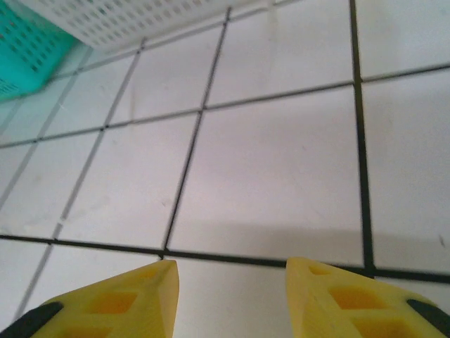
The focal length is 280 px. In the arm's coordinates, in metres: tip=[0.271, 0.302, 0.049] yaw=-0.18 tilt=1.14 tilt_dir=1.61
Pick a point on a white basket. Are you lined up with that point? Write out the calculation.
White basket: at (108, 24)
Going straight down, the gripper lands at: (265, 294)
Offset right in the picture ≈ -0.115 m
Offset up in the picture ≈ 0.242 m
Picture right, in the arm's axes = (cos(yaw), sin(yaw)) = (cos(-0.18), sin(-0.18)) = (0.984, -0.179)
Picture up, in the arm's axes = (-sin(yaw), cos(yaw)) = (0.179, 0.984)
Move = offset right × picture right + offset up × picture up = -0.115 × (0.984, -0.179) + 0.242 × (0.179, 0.984) = (-0.070, 0.259) m
Goal = tip + move = (0.271, 0.302) + (-0.070, 0.259) = (0.201, 0.561) m
Length of the move = √((-0.070)² + 0.259²) = 0.268 m
Lined up (within 0.02 m)? 0.268 ≥ 0.02, so no
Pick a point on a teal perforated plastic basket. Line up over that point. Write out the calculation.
Teal perforated plastic basket: at (33, 49)
Going straight down, the gripper lands at: (265, 294)
Offset right in the picture ≈ -0.233 m
Offset up in the picture ≈ 0.277 m
Picture right, in the arm's axes = (cos(yaw), sin(yaw)) = (cos(-0.18), sin(-0.18)) = (0.984, -0.179)
Picture up, in the arm's axes = (-sin(yaw), cos(yaw)) = (0.179, 0.984)
Move = offset right × picture right + offset up × picture up = -0.233 × (0.984, -0.179) + 0.277 × (0.179, 0.984) = (-0.180, 0.314) m
Goal = tip + move = (0.271, 0.302) + (-0.180, 0.314) = (0.091, 0.616) m
Length of the move = √((-0.180)² + 0.314²) = 0.362 m
Lined up to begin with (within 0.02 m)? 0.362 ≥ 0.02, so no
